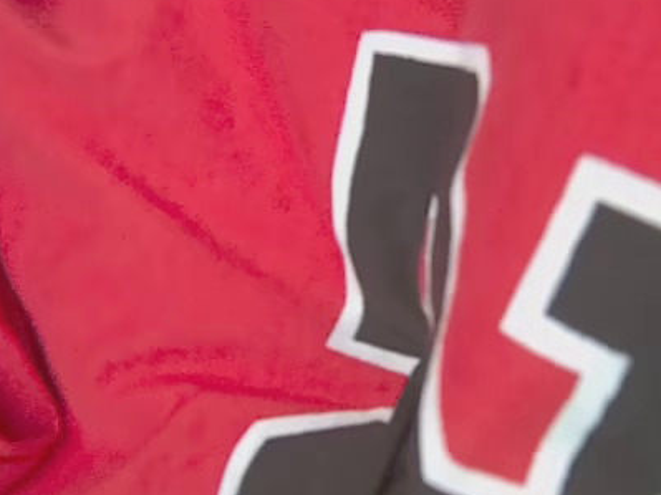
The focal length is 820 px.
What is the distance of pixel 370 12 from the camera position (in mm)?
113

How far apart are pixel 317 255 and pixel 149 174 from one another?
3.2cm

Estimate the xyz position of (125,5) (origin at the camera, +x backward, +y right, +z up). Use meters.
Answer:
(-0.136, -0.032, 0.038)

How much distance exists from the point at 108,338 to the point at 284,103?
0.167 ft

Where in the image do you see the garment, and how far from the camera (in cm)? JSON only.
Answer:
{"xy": [184, 209], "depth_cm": 13.4}

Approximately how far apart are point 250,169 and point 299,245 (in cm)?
1.4

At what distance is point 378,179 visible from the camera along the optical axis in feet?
0.358

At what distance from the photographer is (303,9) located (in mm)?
118

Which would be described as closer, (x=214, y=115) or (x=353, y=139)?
(x=353, y=139)

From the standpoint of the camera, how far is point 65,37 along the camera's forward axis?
14.4 centimetres

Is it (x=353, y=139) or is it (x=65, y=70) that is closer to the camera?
(x=353, y=139)

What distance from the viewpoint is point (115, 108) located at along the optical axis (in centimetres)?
13.7

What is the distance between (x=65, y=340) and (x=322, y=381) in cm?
5.0

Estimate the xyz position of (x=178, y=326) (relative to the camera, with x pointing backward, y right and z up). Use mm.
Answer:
(-135, -24, -13)

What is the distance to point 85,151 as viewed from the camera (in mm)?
139

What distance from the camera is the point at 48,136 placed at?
0.142m

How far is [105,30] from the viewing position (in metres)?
0.138
